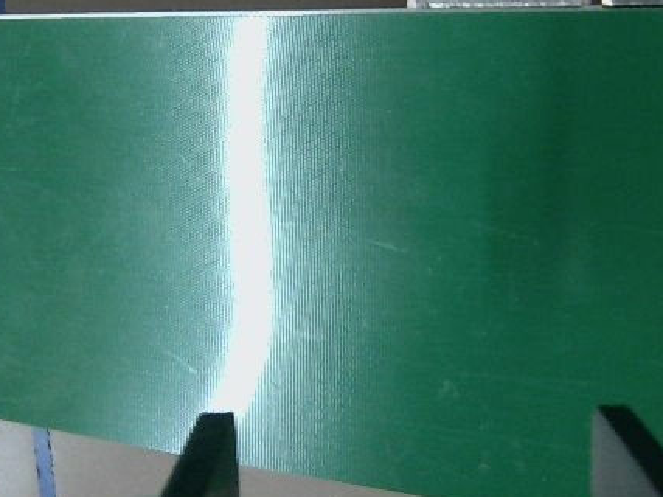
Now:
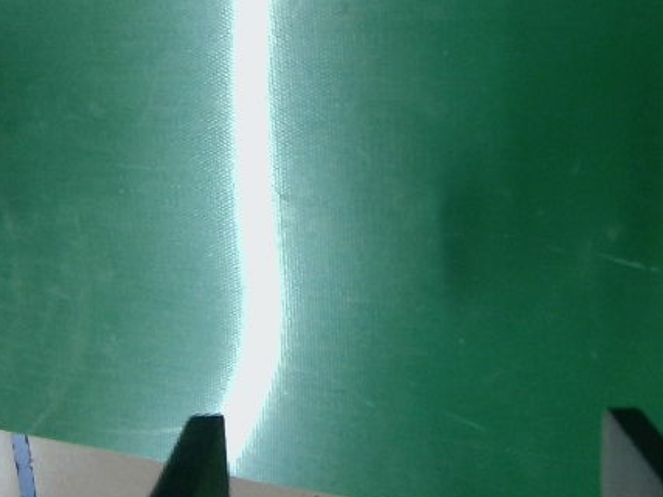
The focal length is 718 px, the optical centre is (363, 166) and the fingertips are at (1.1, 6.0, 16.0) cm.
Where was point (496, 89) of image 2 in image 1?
[511, 109]
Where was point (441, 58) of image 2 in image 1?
[460, 81]
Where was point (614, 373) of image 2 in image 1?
[607, 367]
